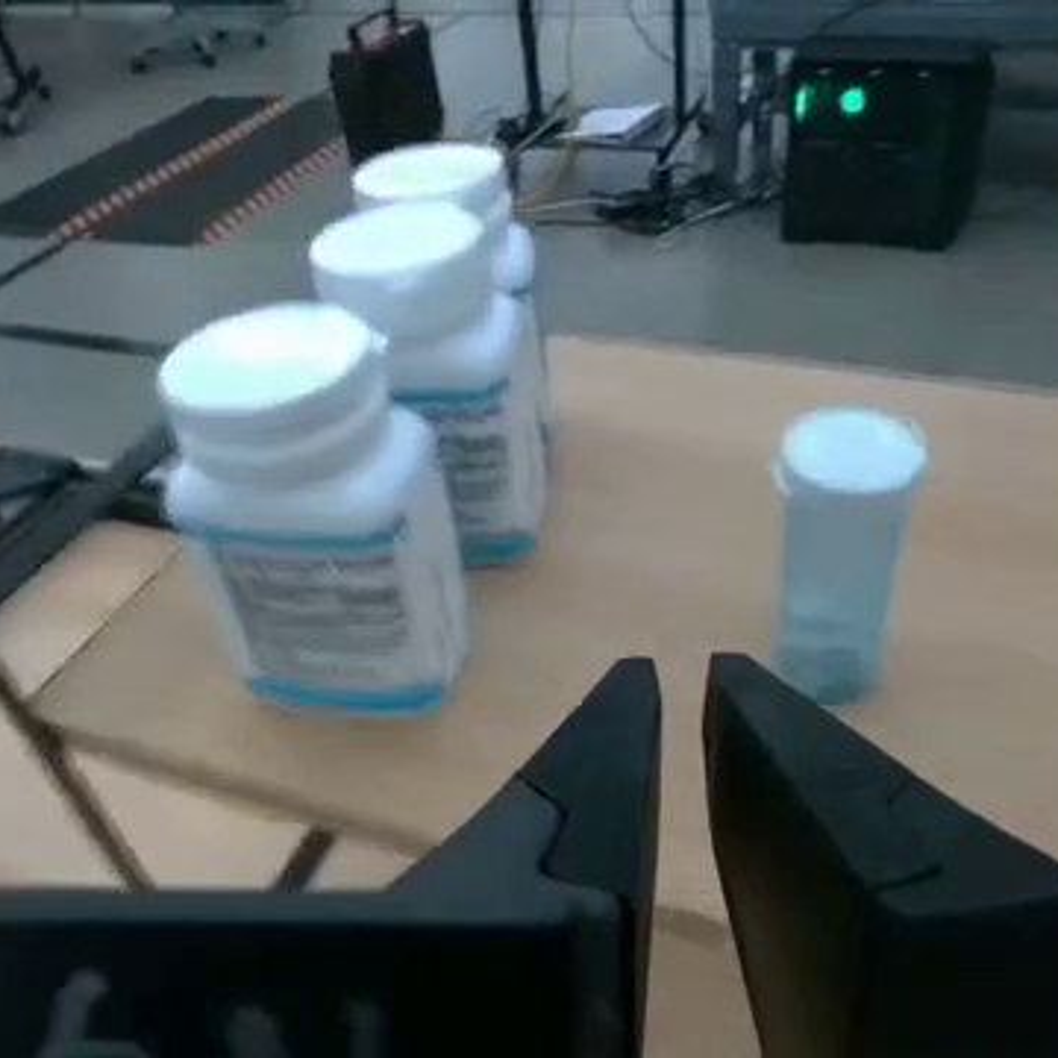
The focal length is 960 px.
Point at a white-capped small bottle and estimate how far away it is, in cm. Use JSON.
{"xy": [401, 263], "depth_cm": 22.0}
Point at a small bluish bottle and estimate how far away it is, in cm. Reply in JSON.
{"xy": [859, 524], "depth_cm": 17.0}
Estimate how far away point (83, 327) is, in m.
2.374
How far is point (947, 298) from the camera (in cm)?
219.4
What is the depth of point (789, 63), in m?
2.361
